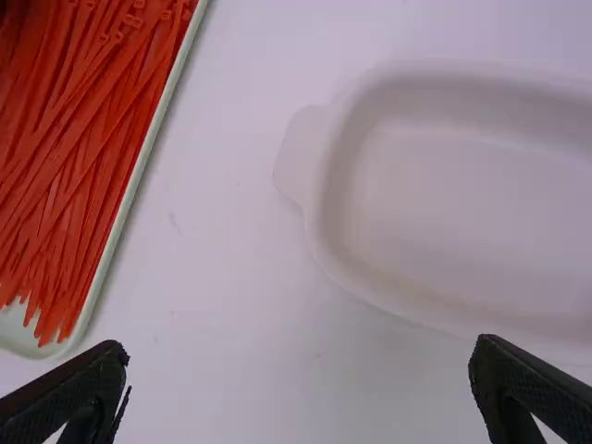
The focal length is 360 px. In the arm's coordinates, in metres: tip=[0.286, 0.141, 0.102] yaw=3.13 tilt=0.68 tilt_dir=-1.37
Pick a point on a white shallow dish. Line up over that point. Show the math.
White shallow dish: at (453, 204)
Where the gripper would land: (338, 327)
Error right in the picture ≈ 0.075 m
Error up in the picture ≈ 0.074 m
Picture right, in the arm's axes = (cos(yaw), sin(yaw)) = (cos(3.13), sin(3.13)) = (-1.000, 0.012)
Picture up, in the arm's axes = (-sin(yaw), cos(yaw)) = (-0.012, -1.000)
Move = error right × picture right + error up × picture up = 0.075 × (-1.000, 0.012) + 0.074 × (-0.012, -1.000) = (-0.076, -0.073) m
New position = tip + move = (0.286, 0.141) + (-0.076, -0.073) = (0.210, 0.068) m
Distance to move = √((-0.076)² + (-0.073)²) = 0.105 m
Lined up before moving (within 0.02 m)? 0.105 ≥ 0.02, so no
